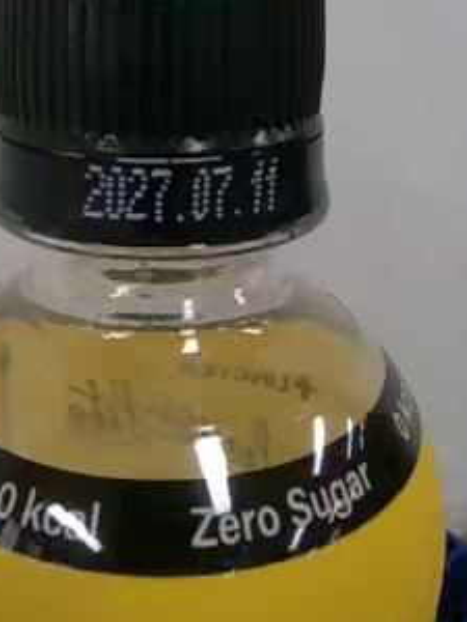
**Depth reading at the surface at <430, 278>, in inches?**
9 in from the camera.

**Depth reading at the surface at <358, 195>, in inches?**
8 in from the camera.

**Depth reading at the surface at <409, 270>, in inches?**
9 in from the camera.

